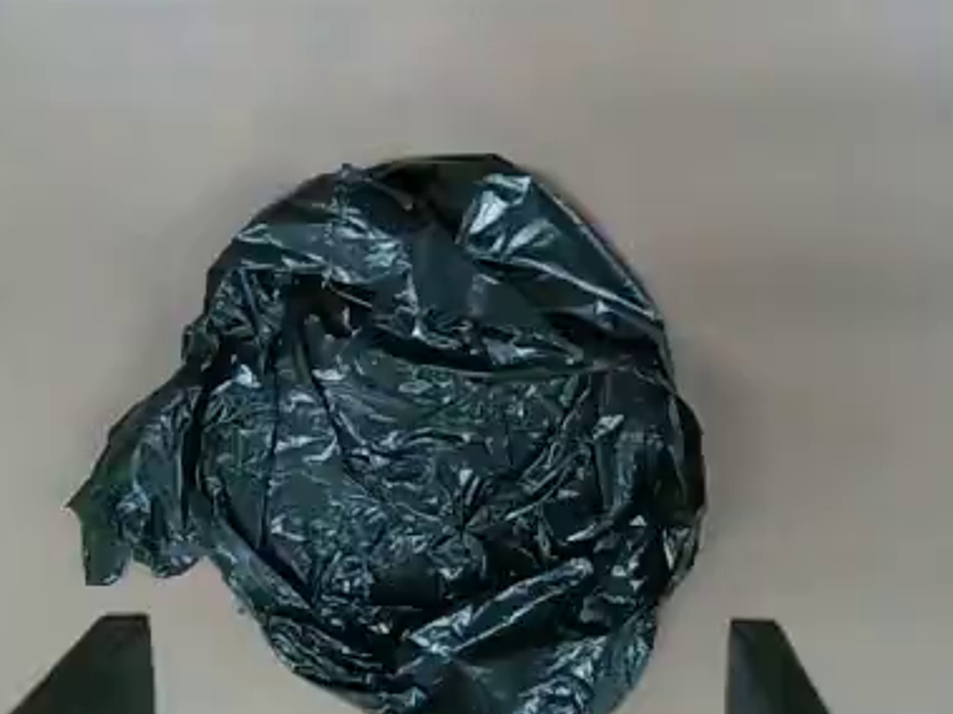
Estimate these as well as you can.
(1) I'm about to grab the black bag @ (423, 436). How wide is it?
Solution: 33.0 cm
